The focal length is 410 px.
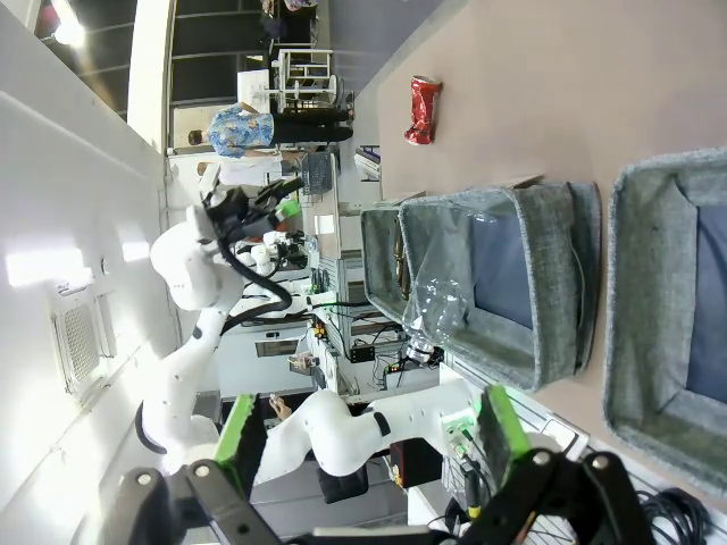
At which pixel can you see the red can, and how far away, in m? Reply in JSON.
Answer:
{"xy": [423, 110], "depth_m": 0.681}

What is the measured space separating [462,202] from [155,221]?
5131mm

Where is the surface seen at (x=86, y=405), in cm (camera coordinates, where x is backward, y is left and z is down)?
(-235.2, 196.3, 89.3)

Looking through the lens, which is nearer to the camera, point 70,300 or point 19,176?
point 19,176

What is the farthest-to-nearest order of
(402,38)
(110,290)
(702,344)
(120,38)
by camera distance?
(120,38), (110,290), (402,38), (702,344)

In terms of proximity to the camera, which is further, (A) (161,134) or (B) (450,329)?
(A) (161,134)

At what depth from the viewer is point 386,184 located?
3.313ft

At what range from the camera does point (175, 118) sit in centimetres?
491.2

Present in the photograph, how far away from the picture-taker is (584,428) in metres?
0.416

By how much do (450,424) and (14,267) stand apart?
7.641 ft

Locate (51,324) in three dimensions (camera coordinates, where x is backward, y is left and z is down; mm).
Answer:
(-2076, 1991, 281)

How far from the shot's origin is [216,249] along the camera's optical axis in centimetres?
71.6

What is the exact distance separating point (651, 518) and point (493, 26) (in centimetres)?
73.3

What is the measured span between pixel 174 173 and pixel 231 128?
71.46 inches

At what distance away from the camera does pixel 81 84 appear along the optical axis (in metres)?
2.460

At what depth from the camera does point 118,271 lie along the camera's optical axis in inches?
134.02

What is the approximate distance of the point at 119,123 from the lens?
3447 mm

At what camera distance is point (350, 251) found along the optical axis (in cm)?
237.0
